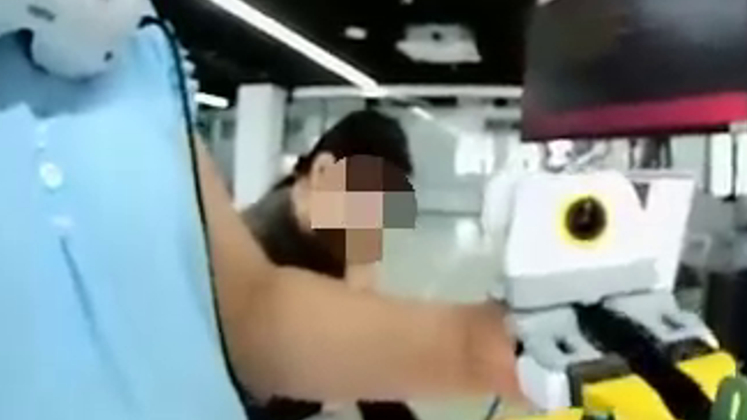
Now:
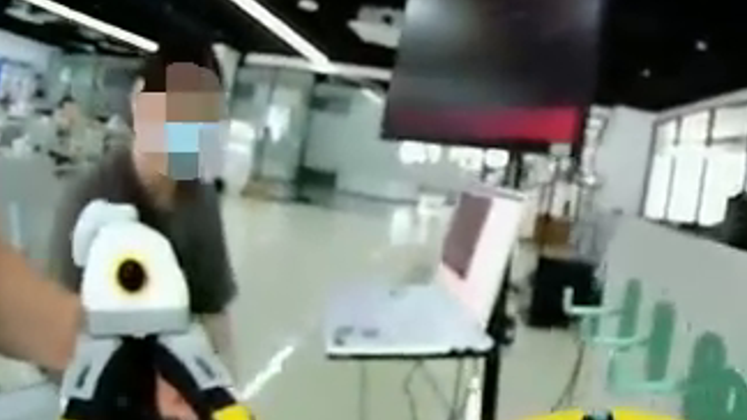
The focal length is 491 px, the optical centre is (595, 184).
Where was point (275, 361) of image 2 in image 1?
hidden
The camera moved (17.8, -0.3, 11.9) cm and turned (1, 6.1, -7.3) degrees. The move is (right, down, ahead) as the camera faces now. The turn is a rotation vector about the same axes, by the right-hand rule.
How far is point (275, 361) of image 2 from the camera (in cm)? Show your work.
Match in image 1: hidden, so can't triangulate
Depth ~ 207.6 cm
